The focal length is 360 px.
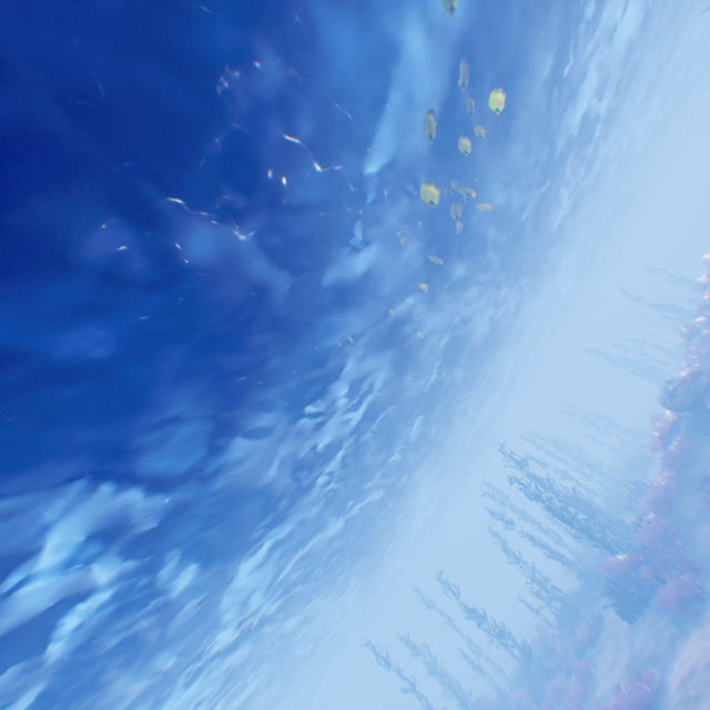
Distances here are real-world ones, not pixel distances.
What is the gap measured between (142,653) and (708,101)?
7944cm

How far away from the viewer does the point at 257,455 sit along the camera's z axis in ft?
37.5

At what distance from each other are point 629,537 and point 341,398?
60.6ft

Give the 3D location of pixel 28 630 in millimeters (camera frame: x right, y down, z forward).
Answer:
(-7506, 6334, 8156)

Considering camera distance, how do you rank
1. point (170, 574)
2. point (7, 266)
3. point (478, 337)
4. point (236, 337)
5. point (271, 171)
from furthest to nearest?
point (478, 337), point (170, 574), point (236, 337), point (271, 171), point (7, 266)

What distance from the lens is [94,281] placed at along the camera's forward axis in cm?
575

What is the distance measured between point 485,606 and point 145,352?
8278 cm

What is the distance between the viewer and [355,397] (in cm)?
1446

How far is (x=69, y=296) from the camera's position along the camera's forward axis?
5.60 m

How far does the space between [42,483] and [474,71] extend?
14.4 metres

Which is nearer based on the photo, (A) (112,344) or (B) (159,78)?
(B) (159,78)

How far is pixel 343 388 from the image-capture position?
1338 centimetres

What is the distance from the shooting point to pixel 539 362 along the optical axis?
169 feet

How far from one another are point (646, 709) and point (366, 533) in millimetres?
17502

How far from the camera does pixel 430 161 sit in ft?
34.8

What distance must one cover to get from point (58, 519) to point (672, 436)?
23.3 metres

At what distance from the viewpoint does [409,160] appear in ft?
32.4

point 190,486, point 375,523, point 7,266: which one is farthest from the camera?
point 375,523

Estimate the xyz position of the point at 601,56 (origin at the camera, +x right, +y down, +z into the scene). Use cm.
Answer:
(1101, -1334, 1584)

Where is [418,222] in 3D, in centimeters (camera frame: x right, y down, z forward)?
(210, -436, 1168)

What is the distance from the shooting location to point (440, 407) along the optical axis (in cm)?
2462

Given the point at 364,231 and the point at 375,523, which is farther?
the point at 375,523
